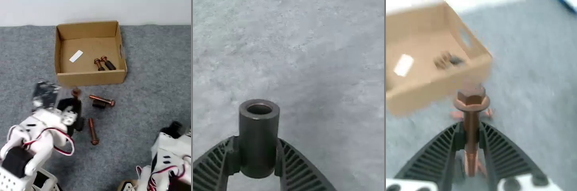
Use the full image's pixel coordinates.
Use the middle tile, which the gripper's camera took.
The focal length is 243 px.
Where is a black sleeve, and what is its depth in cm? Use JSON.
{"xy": [259, 129], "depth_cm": 11.5}
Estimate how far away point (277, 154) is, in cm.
12.5
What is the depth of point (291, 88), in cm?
29.4
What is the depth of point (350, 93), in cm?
28.9
